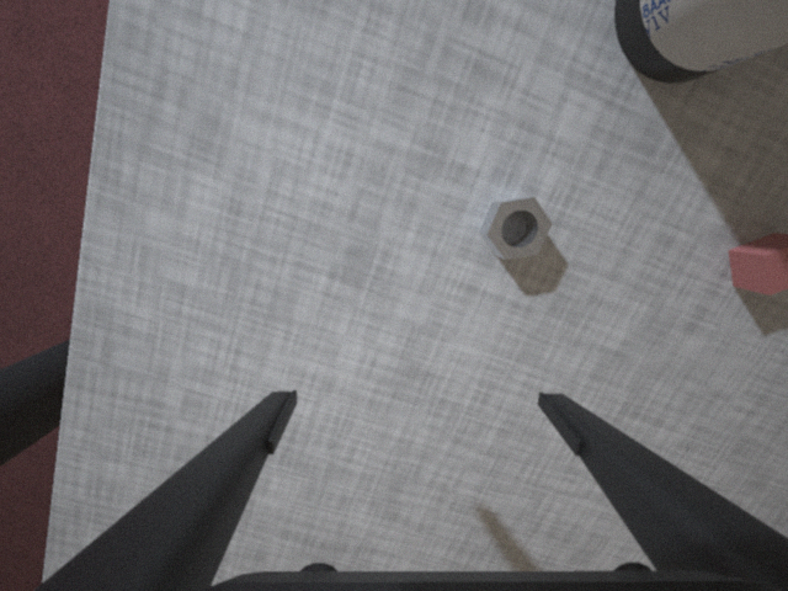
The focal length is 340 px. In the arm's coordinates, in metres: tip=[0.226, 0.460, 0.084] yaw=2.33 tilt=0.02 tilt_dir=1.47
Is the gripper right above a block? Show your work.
Block: at (761, 265)
Going straight down, the gripper lands at: (405, 320)
Error right in the picture ≈ 0.163 m
Error up in the picture ≈ 0.034 m
Picture right, in the arm's axes = (cos(yaw), sin(yaw)) = (cos(2.33), sin(2.33)) = (-0.688, 0.725)
Picture up, in the arm's axes = (-sin(yaw), cos(yaw)) = (-0.725, -0.688)
Move = error right * picture right + error up * picture up = 0.163 * (-0.688, 0.725) + 0.034 * (-0.725, -0.688) = (-0.137, 0.095) m
New position = tip + move = (0.226, 0.460) + (-0.137, 0.095) = (0.089, 0.555) m
Distance to move = sqrt((-0.137)^2 + 0.095^2) = 0.167 m
Lined up (within 0.02 m)? 0.167 >= 0.02, so no
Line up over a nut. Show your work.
Nut: at (531, 234)
Going straight down, the gripper lands at: (405, 320)
Error right in the picture ≈ 0.057 m
Error up in the picture ≈ 0.045 m
Picture right, in the arm's axes = (cos(yaw), sin(yaw)) = (cos(2.33), sin(2.33)) = (-0.688, 0.725)
Picture up, in the arm's axes = (-sin(yaw), cos(yaw)) = (-0.725, -0.688)
Move = error right * picture right + error up * picture up = 0.057 * (-0.688, 0.725) + 0.045 * (-0.725, -0.688) = (-0.072, 0.010) m
New position = tip + move = (0.226, 0.460) + (-0.072, 0.010) = (0.154, 0.470) m
Distance to move = sqrt((-0.072)^2 + 0.010^2) = 0.073 m
Lined up to begin with (within 0.02 m)? 0.073 >= 0.02, so no
